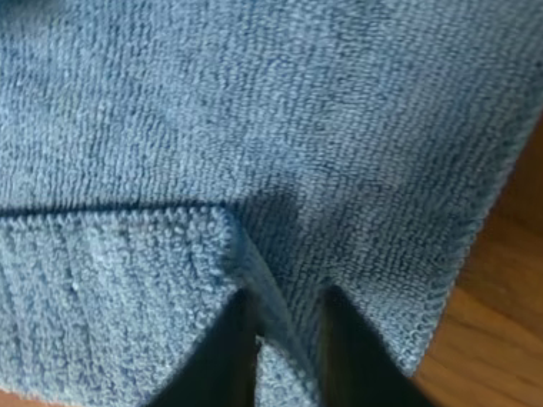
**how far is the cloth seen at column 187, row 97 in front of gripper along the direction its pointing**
2.6 cm

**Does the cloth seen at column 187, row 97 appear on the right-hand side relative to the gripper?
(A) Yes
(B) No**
(B) No

